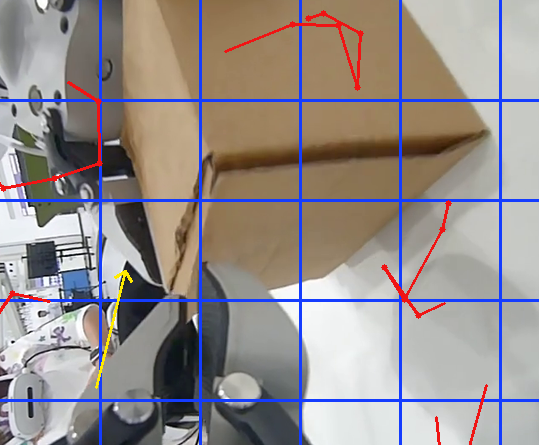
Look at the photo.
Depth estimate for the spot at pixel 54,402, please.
approx. 86 cm
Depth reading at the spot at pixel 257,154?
approx. 9 cm
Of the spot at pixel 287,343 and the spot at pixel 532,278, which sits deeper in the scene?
the spot at pixel 532,278
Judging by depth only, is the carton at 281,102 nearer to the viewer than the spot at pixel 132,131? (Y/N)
Y
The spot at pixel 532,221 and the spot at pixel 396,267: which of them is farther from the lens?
the spot at pixel 396,267
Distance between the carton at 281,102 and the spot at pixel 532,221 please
approx. 7 cm
